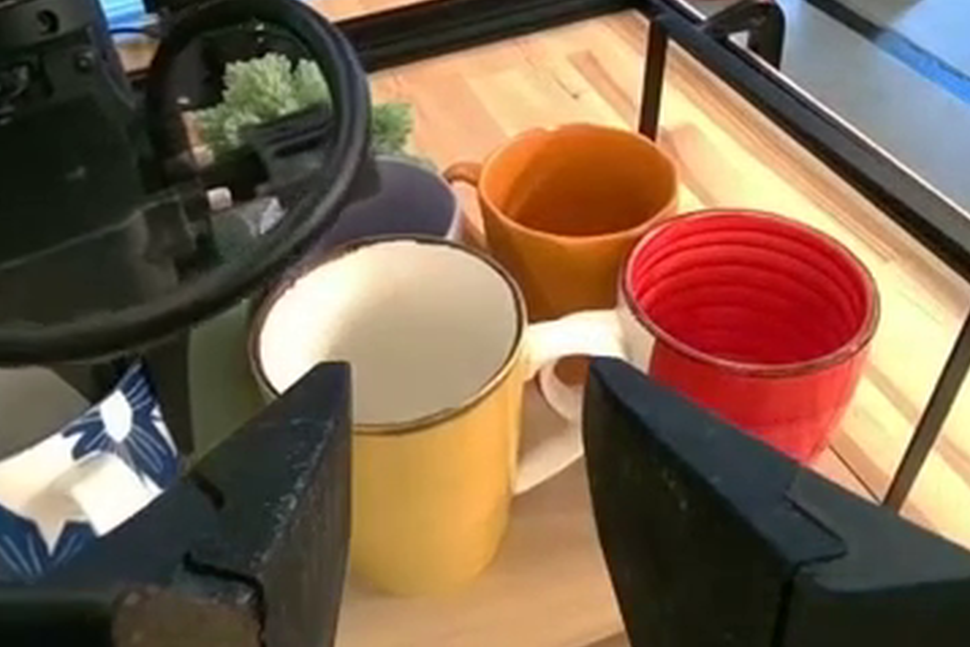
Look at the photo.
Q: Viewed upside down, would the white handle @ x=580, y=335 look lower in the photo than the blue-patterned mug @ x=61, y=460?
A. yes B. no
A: A
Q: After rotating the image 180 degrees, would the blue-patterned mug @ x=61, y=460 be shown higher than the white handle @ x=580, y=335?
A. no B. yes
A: B
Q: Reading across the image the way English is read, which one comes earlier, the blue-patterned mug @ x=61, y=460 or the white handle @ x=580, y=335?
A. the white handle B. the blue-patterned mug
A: B
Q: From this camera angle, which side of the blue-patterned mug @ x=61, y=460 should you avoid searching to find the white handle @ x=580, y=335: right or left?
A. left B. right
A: A
